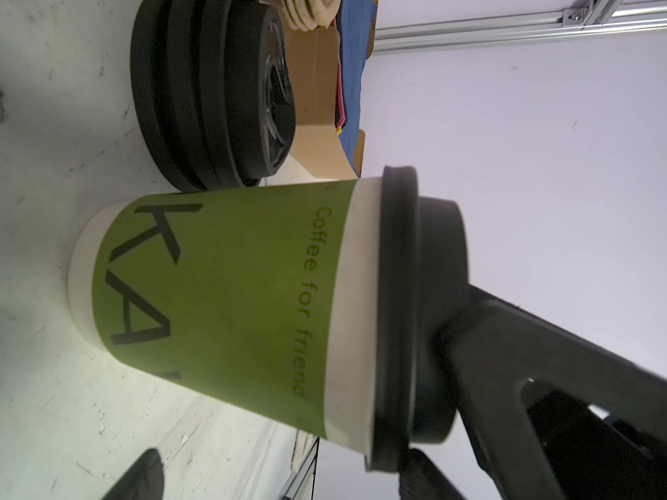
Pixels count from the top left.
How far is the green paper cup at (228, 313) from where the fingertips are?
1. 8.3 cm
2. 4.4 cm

2. 4.4 cm

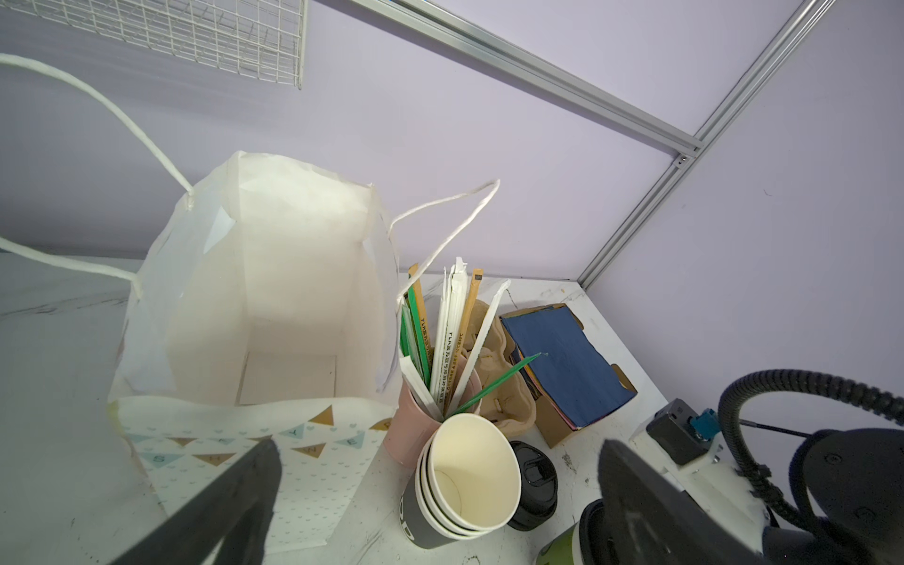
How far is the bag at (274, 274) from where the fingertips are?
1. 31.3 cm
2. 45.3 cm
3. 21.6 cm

1. 31.3 cm

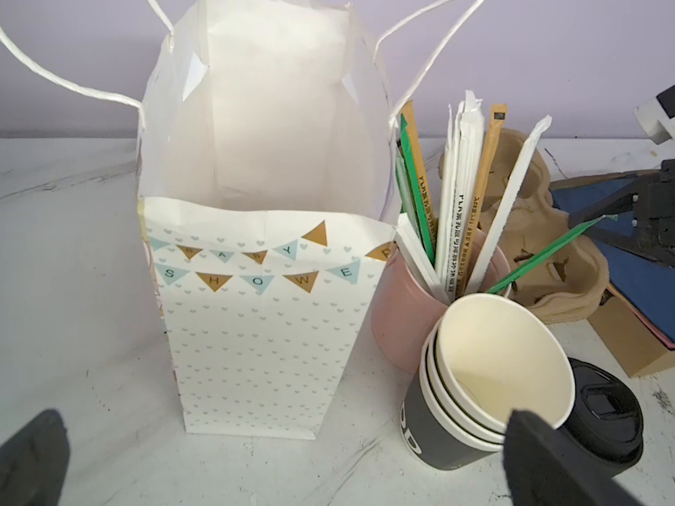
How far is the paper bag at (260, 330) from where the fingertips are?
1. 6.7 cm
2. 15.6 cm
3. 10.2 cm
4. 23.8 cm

2. 15.6 cm

